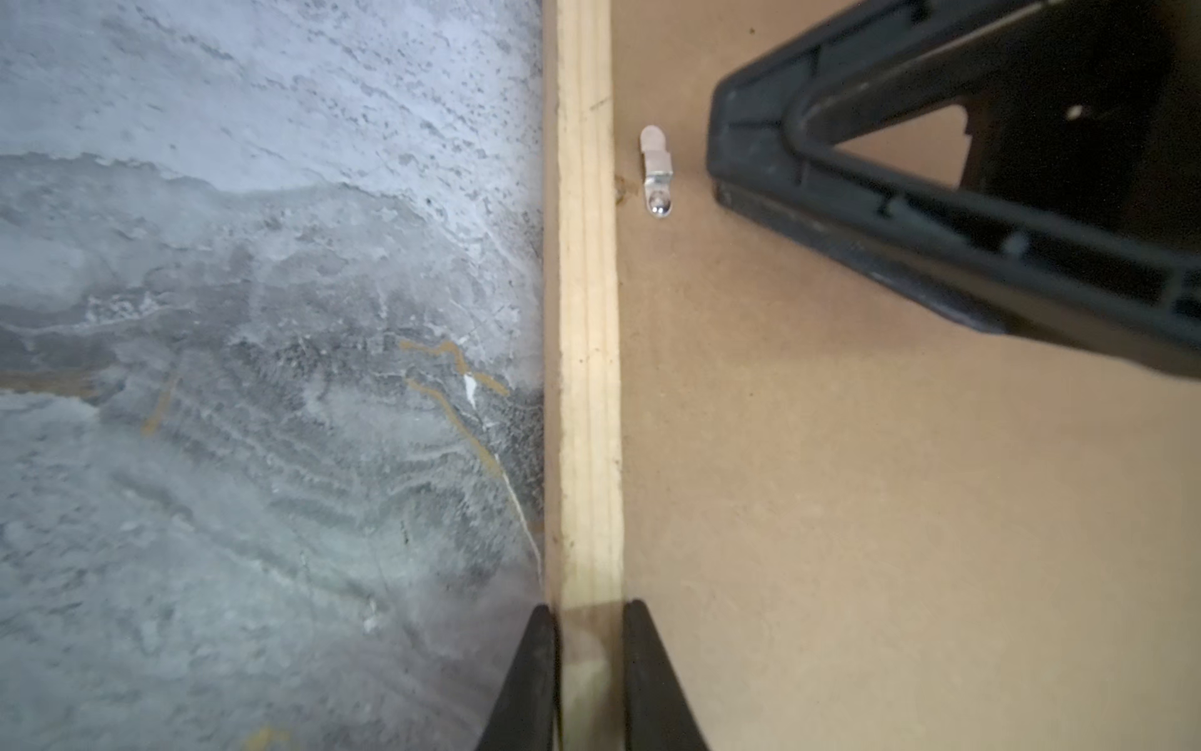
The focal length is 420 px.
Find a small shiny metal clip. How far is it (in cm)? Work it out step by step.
Location: (657, 158)
Endpoints: (653, 125), (661, 218)
Size in pixels = √((661 - 653)² + (218 - 125)²) = 93 px
Real size ≈ 2.5 cm
Depth = focal length · real size / size in pixels = 420 · 2.5 / 93 = 11.3 cm
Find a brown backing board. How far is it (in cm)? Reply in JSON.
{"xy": [915, 499], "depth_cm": 11.7}
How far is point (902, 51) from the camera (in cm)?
6.3
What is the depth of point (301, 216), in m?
0.10
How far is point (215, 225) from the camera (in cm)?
9.5
